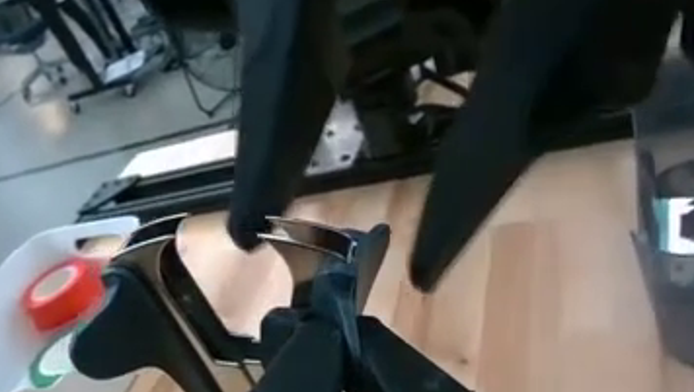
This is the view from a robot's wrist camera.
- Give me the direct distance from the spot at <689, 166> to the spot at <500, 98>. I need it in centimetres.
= 37.1
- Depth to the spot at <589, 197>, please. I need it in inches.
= 17.7
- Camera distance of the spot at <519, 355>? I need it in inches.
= 14.1
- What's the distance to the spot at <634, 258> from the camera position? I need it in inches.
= 15.4
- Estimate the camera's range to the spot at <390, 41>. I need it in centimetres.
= 48.9
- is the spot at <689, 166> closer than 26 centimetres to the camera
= No
